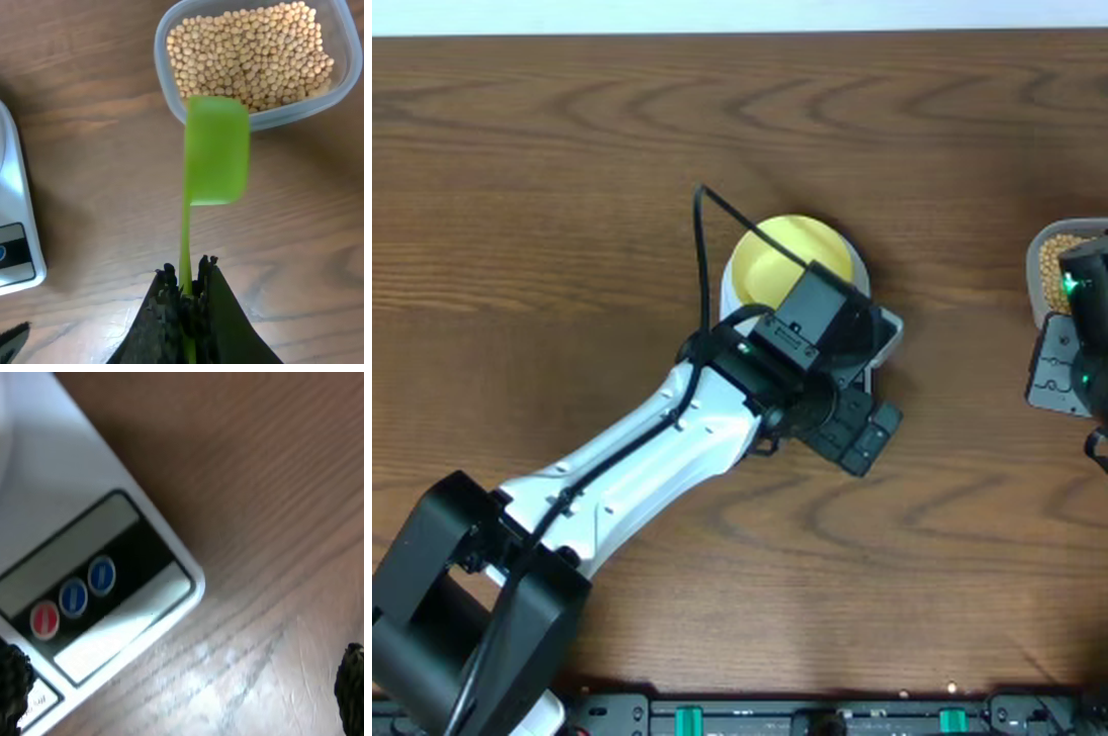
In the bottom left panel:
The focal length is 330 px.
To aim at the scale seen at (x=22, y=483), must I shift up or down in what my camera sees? Up from the camera's view.
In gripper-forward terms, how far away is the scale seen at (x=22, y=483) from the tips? Close to 5.0 centimeters.
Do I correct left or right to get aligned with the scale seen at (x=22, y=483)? Left, I think.
